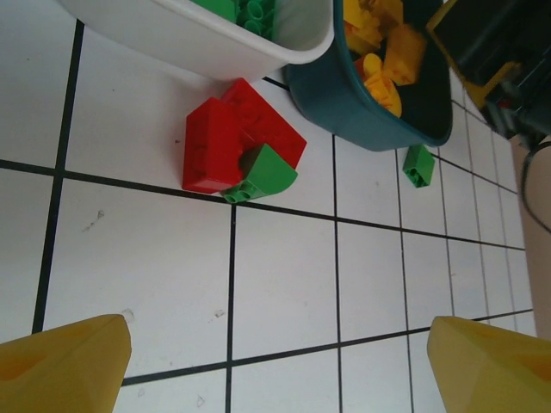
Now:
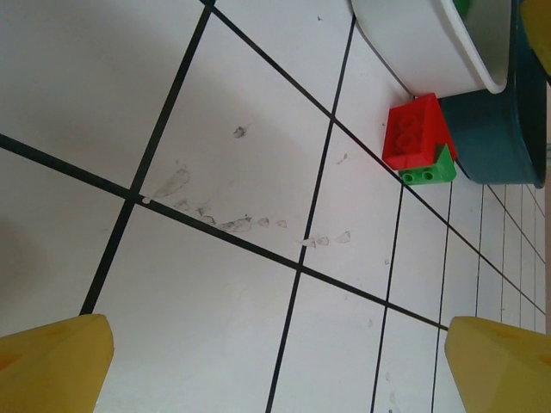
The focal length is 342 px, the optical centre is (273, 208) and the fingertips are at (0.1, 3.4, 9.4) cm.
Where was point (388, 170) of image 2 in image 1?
[200, 197]
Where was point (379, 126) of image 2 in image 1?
[168, 145]
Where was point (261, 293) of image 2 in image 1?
out of view
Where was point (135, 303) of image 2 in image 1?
out of view
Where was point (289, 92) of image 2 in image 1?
out of view
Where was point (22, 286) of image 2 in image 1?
out of view
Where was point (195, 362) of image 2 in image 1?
out of view
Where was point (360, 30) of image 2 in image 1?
[93, 29]
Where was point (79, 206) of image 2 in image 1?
out of view
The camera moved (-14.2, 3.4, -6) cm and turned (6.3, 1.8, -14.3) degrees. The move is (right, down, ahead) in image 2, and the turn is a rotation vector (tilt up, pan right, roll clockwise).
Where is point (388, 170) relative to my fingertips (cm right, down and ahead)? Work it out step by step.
Same point in image 1: (200, 197)
Lens distortion: small
Without the rotation = (200, 197) rotated by (-6.3, -1.8, 14.3) degrees = (189, 215)
Parallax in x = 189 − 388 = -199 px
Pixels from centre = 189 − 273 = -84 px
Depth = (focal length × move right − pixels from centre × move ahead) ÷ parallax = (342 × (-14.2) − (-84) × (-6)) ÷ (-199) = (-4856.4 − 504) ÷ (-199) = -5360.4 ÷ (-199) = 26.9 cm
Right of the camera = (x − centre x) × depth ÷ focal length = (388 − 273) × 26.9 ÷ 342 = 9.0 cm
Down from the camera = (y − centre y) × depth ÷ focal length = (170 − 208) × 26.9 ÷ 342 = -3.0 cm
Offset = (right, down, depth) − fingertips = (9.0, -3.0, 26.9) − (0.1, 3.4, 9.4) = (8.9, -6.4, 17.5) cm
If I closed now, would that point be between the fingertips? no
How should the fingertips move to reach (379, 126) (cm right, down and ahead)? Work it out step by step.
Same point in image 1: (168, 145)
Lens distortion: small
Without the rotation = (168, 145) rotated by (-6.3, -1.8, 14.3) degrees = (172, 158)
Parallax in x = 172 − 379 = -207 px
Pixels from centre = 172 − 273 = -101 px
Depth = (focal length × move right − pixels from centre × move ahead) ÷ parallax = (342 × (-14.2) − (-101) × (-6)) ÷ (-207) = (-4856.4 − 606) ÷ (-207) = -5462.4 ÷ (-207) = 26.4 cm
Right of the camera = (x − centre x) × depth ÷ focal length = (379 − 273) × 26.4 ÷ 342 = 8.2 cm
Down from the camera = (y − centre y) × depth ÷ focal length = (126 − 208) × 26.4 ÷ 342 = -6.3 cm
Offset = (right, down, depth) − fingertips = (8.2, -6.3, 26.4) − (0.1, 3.4, 9.4) = (8.1, -9.7, 17.0) cm
If I closed now, would that point be between the fingertips? no
